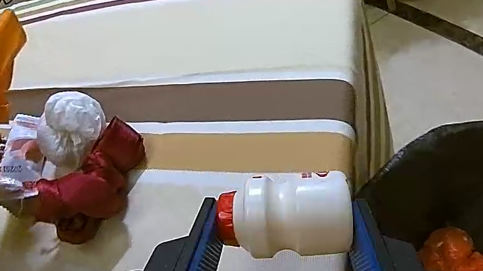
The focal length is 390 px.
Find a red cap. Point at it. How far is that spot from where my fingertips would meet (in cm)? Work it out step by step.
Where the fingertips would meet: pixel (290, 222), depth ~ 12.9 cm
Red cap: pixel (227, 217), depth ~ 11.1 cm
Ahead = object depth - fingertip depth = 11.1 - 12.9 = -1.8 cm
Right of the fingertips ~ -1.9 cm
Down from the fingertips ~ -0.6 cm
Straight-line distance = sqrt(ahead**2 + right**2 + down**2) = sqrt((-1.8)**2 + (-1.9)**2 + (-0.6)**2) = 2.7 cm
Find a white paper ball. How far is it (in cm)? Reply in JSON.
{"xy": [73, 121], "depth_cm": 17.0}
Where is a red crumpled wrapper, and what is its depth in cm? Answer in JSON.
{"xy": [91, 187], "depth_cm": 14.8}
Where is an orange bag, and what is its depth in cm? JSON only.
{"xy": [465, 265], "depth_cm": 25.2}
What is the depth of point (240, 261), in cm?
14.4
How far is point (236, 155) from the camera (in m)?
0.183
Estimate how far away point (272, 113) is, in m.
0.199
